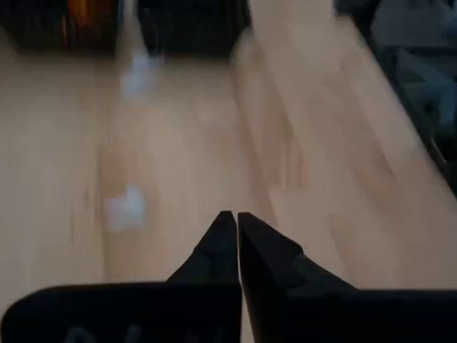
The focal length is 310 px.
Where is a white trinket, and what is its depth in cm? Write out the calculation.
Pixel: (126, 207)
Opposite edges: (105, 210), (145, 207)
Size in pixels = √((145 − 105)² + (210 − 207)²) = 40 px
True size ≈ 3.1 cm
Depth = focal length × true size / size in pixels = 310 × 3.1 / 40 = 24.0 cm
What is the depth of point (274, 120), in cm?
31.0
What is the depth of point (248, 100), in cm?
31.6
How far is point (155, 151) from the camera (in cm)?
26.8
